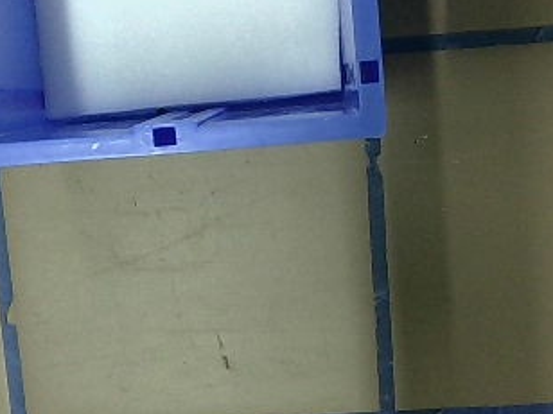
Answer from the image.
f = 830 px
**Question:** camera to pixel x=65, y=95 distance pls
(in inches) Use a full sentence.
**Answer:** The distance between the lens and pixel x=65, y=95 is 21.7 inches.

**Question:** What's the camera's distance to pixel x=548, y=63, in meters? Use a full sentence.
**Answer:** In this image, the depth of pixel x=548, y=63 is roughly 0.575 meters.

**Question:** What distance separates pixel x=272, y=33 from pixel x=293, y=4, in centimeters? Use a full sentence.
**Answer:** The vector from pixel x=272, y=33 to pixel x=293, y=4 has a length of 2.3 centimeters.

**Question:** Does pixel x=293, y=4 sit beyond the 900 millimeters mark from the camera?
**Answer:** No

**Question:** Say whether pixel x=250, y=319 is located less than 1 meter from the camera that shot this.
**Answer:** Yes

